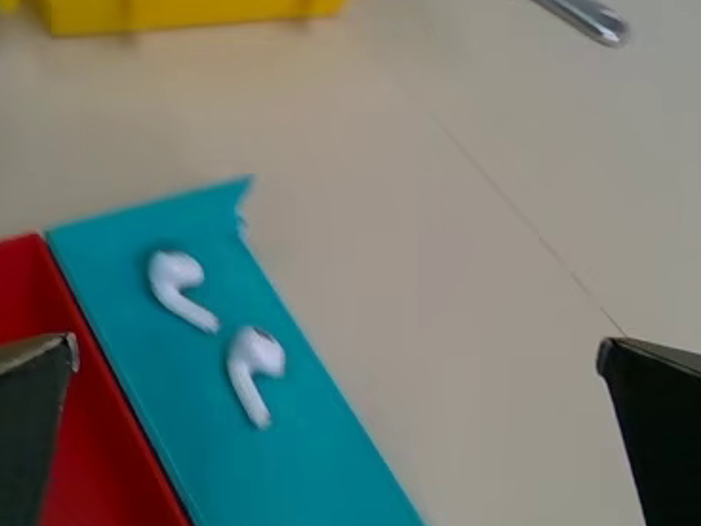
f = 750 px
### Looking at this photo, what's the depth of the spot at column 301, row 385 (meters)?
approx. 0.257 meters

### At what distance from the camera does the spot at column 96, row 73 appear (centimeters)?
approx. 31.8 centimeters

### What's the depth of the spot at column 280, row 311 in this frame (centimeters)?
approx. 27.3 centimeters

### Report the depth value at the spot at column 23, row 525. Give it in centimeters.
approx. 7.8 centimeters

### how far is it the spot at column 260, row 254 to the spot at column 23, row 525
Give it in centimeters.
approx. 22.1 centimeters

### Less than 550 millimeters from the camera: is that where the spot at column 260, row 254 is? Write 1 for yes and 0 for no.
1

